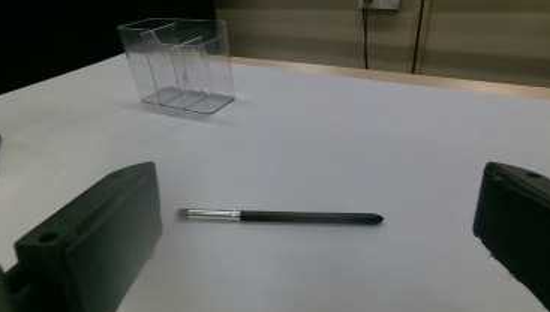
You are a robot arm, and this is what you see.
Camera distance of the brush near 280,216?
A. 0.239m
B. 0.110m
A

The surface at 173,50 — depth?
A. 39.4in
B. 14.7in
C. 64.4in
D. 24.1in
B

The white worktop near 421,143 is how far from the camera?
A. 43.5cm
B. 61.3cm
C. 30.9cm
C

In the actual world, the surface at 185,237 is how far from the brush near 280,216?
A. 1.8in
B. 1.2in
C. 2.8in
C

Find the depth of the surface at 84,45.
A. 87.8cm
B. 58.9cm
A

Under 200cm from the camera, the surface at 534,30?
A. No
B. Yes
B

